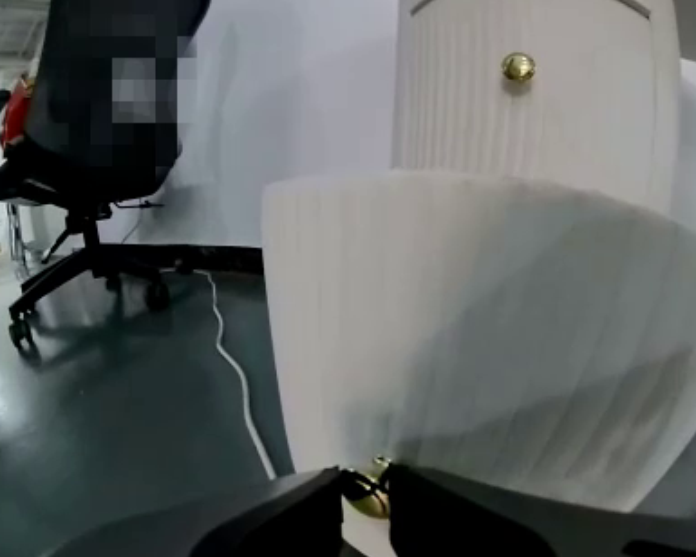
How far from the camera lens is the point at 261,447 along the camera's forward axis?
0.813 feet

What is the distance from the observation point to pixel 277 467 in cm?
22.8

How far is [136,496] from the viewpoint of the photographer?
0.583ft

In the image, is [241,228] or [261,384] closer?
[261,384]

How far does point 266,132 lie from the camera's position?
0.806m

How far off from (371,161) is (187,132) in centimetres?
74.8

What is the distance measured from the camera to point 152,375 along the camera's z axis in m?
0.374

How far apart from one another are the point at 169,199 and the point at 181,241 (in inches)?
7.18

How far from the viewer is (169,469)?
0.215 meters

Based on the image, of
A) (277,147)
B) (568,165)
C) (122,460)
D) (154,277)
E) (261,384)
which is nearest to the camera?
(568,165)

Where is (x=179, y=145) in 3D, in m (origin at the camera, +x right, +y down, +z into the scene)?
(-0.545, -0.456, 0.818)

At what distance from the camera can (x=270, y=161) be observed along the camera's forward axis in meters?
0.818

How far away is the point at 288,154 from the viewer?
78.8cm

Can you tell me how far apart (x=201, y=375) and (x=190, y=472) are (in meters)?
0.182

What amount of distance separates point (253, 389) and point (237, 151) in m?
0.803

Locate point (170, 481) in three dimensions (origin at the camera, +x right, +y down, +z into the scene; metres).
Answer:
(-0.187, 0.195, 0.201)

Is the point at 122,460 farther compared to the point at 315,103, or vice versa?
the point at 315,103

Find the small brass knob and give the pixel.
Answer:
(367, 490)
